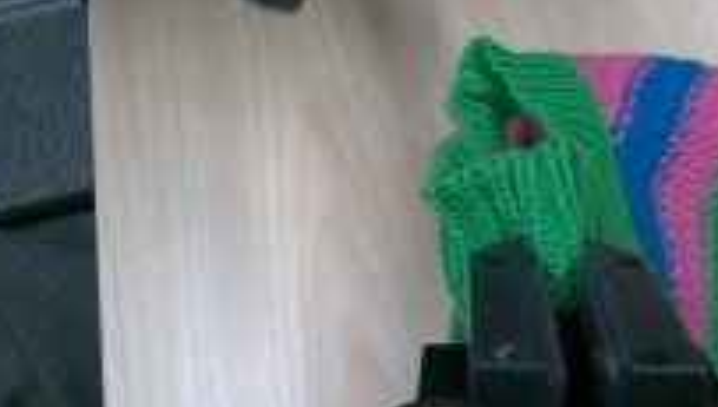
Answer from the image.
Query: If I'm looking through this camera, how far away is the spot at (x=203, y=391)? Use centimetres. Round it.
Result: Looks like 21 cm.
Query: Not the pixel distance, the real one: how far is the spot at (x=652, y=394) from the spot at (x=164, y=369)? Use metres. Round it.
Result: It comes to 0.17 m.
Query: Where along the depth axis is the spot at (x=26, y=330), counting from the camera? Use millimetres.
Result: I'd say 330 mm.
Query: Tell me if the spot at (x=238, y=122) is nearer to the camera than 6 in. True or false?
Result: False.
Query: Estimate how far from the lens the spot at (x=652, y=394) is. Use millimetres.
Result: I'd estimate 67 mm.
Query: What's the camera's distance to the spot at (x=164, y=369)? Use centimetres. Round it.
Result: About 22 cm.
